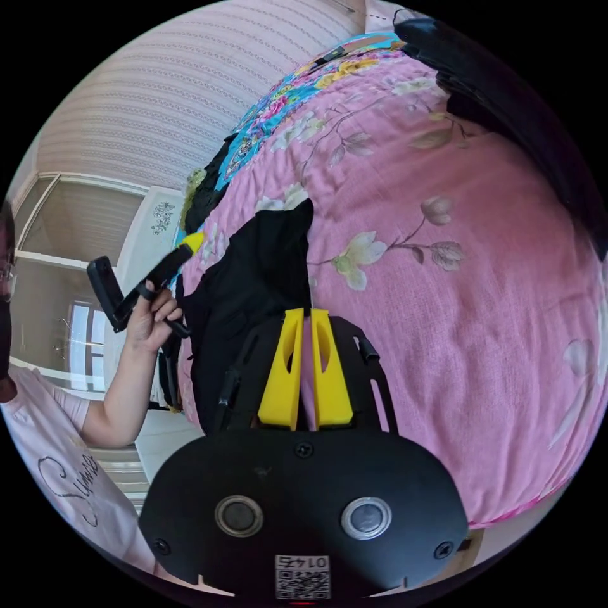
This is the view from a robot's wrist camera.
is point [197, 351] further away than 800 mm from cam Nope.
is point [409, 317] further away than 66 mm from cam Yep.
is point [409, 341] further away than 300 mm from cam Nope.
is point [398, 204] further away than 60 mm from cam Yep.
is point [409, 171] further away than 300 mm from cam Nope.
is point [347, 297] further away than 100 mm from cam Yep.
